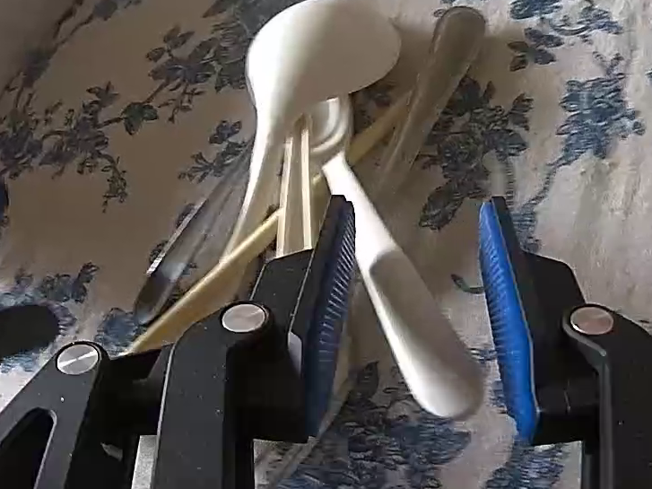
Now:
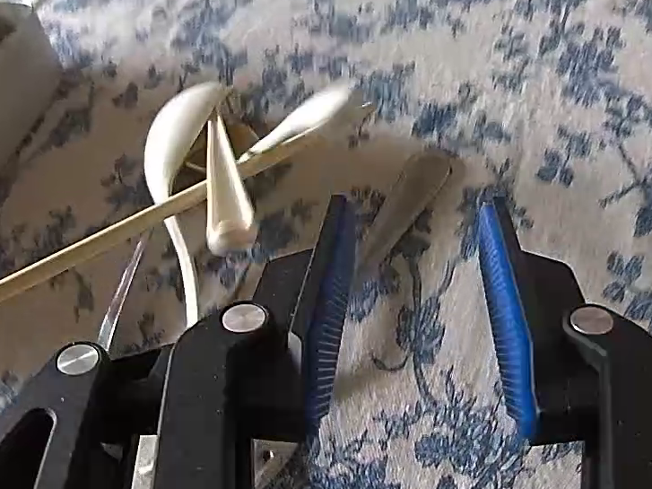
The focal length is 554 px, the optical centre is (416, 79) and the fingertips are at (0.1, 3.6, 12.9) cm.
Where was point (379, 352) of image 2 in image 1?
[460, 268]
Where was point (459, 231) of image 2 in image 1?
[562, 131]
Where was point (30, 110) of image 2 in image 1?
out of view
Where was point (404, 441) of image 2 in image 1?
[481, 381]
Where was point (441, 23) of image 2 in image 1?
out of view
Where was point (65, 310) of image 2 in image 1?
[93, 197]
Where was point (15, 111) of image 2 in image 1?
out of view
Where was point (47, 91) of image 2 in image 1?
out of view
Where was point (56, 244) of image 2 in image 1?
[90, 124]
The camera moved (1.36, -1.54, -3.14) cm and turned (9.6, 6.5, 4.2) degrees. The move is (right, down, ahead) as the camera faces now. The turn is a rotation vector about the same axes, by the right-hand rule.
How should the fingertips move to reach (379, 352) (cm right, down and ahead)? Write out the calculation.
In image 1: (460, 268)
Lens distortion: too large to triangulate
Depth ≈ 17.3 cm
Right of the camera ≈ -1.3 cm
Down from the camera ≈ 9.4 cm
From the fingertips = (right, down, depth) - fingertips = (-1.3, 9.4, 17.3) - (0.1, 3.6, 12.9) = (-1.4, 5.8, 4.4) cm
Between the fingers? no
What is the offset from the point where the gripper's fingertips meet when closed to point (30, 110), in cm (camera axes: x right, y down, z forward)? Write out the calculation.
In image 1: out of view, so can't triangulate
Depth ≈ 26.1 cm
Right of the camera ≈ -22.1 cm
Down from the camera ≈ 1.8 cm
From the fingertips = (right, down, depth) - fingertips = (-22.1, 1.8, 26.1) - (0.1, 3.6, 12.9) = (-22.2, -1.8, 13.2) cm
Between the fingers? no
